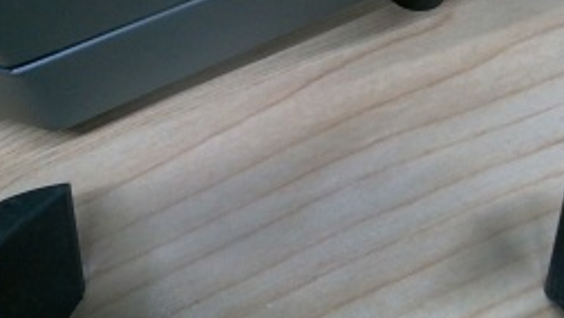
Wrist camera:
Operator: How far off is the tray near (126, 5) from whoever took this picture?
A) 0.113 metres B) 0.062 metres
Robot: A
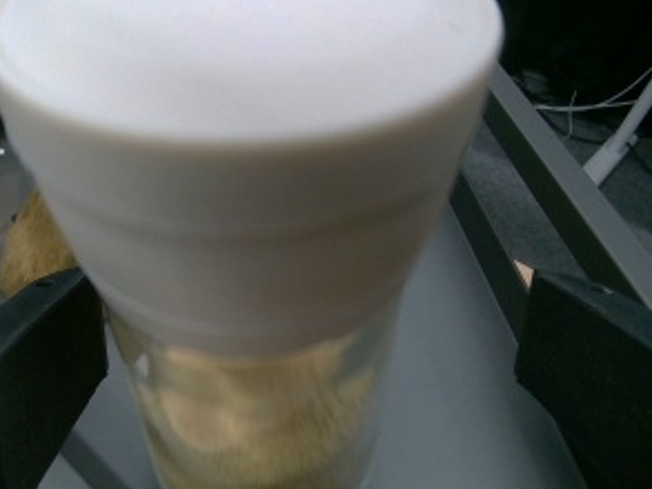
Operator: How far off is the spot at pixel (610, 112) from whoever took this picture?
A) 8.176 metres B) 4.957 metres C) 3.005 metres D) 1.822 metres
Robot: D
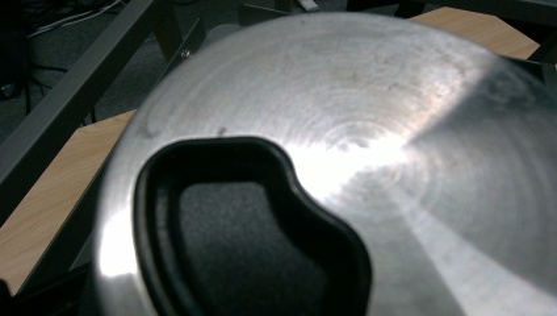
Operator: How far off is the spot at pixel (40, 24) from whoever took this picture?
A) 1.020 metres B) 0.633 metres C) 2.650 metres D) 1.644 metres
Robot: D
